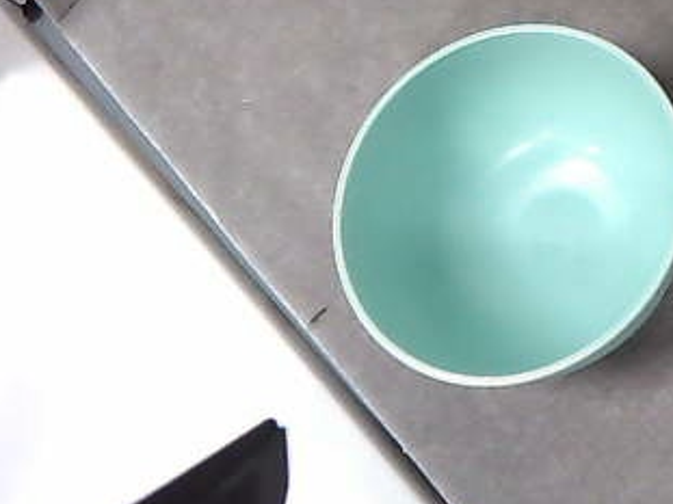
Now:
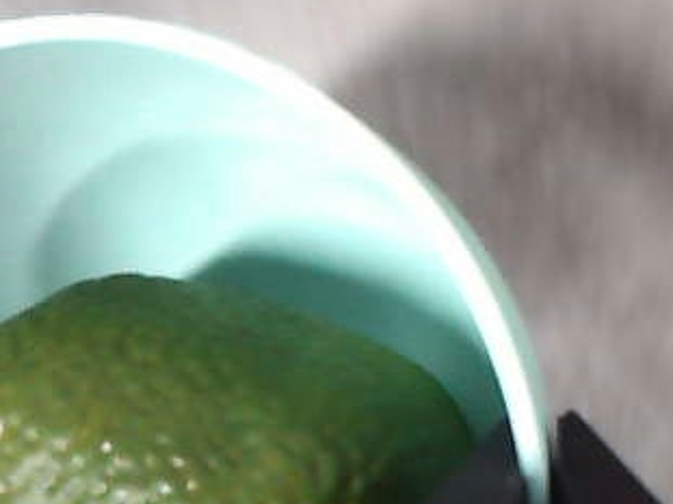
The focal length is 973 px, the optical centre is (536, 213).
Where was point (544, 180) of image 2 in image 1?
hidden
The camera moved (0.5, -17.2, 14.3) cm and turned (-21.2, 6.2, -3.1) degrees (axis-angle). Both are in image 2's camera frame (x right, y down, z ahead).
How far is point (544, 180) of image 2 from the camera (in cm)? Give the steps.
Same point in image 1: hidden, so can't triangulate
Depth ≈ 18.0 cm
